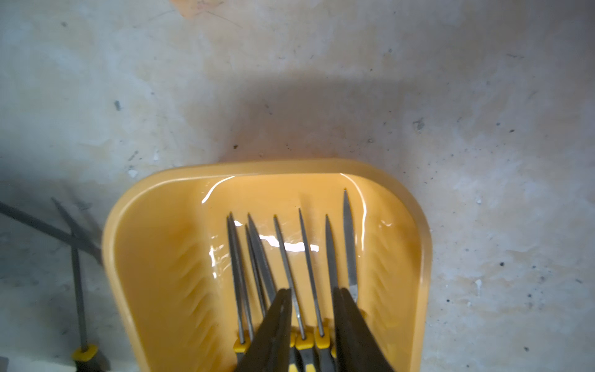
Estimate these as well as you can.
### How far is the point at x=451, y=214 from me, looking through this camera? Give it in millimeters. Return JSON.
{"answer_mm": 169}

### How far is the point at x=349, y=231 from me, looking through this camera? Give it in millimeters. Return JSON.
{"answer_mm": 170}

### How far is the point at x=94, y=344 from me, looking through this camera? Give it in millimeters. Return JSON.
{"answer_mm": 203}

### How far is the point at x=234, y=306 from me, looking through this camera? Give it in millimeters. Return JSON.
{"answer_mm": 186}

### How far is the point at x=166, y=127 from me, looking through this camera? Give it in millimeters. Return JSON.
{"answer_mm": 152}

